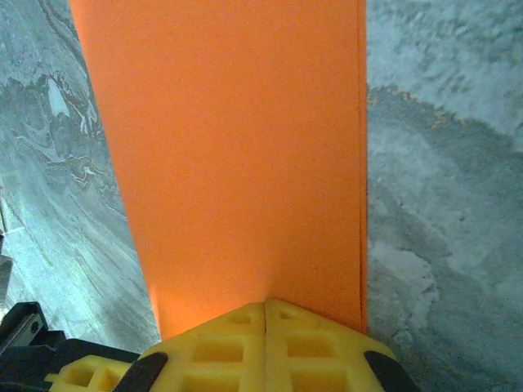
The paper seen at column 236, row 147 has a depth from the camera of 0.08 metres.
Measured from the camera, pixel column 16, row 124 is 0.21 metres away.
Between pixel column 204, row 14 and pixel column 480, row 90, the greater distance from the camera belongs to pixel column 204, row 14.
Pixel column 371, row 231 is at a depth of 0.07 metres.
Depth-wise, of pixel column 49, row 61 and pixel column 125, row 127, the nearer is pixel column 125, row 127.
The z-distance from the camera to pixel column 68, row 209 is 0.19 metres.
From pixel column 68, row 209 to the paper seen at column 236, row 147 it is 0.15 metres.
